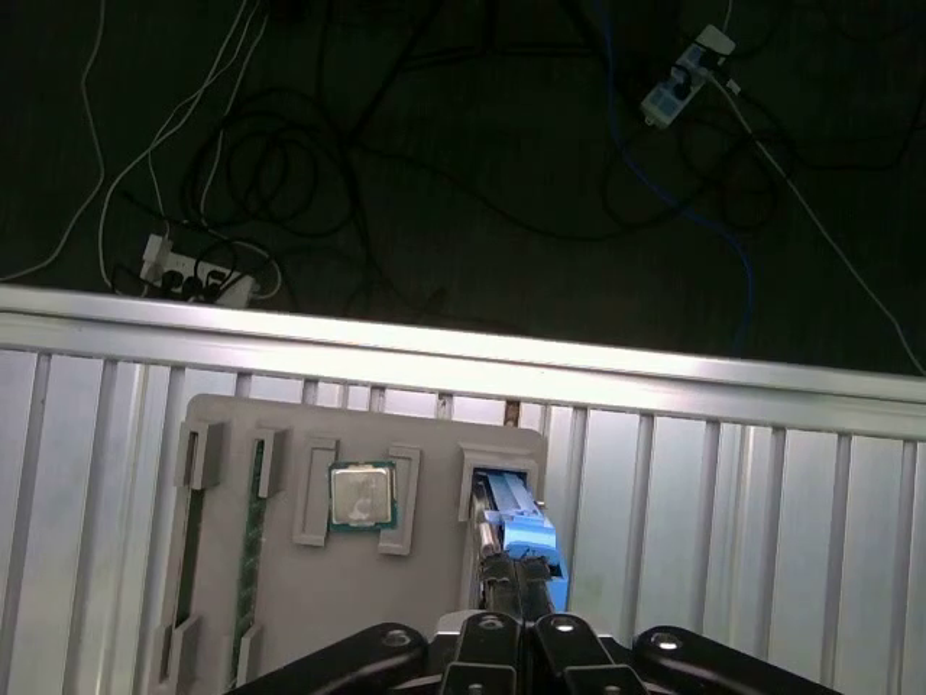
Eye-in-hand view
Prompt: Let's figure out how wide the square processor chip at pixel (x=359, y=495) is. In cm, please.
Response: 3.7 centimetres

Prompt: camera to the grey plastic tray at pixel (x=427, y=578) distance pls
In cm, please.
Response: 32.3 centimetres

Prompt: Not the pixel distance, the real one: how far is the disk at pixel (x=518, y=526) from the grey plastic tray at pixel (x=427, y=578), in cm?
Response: 16.1 centimetres

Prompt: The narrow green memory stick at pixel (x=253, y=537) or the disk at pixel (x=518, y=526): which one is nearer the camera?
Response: the disk

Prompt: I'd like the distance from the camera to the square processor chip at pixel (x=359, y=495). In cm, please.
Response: 31.3 centimetres

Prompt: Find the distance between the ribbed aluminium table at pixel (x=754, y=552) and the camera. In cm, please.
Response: 33.4 centimetres

